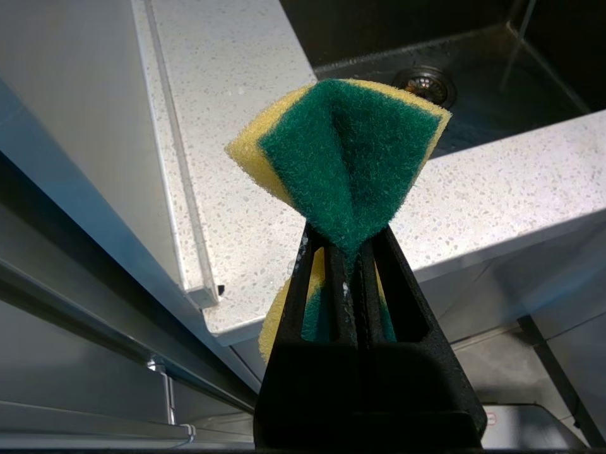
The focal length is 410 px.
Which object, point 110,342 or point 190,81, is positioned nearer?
point 110,342

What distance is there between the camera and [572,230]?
371 millimetres

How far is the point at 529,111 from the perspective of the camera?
0.712 metres

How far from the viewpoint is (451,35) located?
0.789 m

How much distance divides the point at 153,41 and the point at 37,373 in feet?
1.189

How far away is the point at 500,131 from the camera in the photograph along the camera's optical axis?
2.277 ft

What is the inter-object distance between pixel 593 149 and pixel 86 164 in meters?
0.430

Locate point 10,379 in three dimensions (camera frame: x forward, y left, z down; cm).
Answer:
(17.0, 12.1, 6.3)

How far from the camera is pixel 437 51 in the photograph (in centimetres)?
79.2

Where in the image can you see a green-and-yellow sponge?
(346,151)

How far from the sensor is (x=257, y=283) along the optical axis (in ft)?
1.101

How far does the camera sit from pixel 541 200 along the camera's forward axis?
1.190ft

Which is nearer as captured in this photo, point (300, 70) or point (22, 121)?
point (22, 121)

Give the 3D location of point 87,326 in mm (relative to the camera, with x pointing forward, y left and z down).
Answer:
(244, 128, 60)

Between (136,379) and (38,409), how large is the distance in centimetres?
12.1

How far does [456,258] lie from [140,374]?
10.45 inches

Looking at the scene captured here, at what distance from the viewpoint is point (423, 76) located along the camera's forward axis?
2.507 ft

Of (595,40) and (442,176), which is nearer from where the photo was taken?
(442,176)
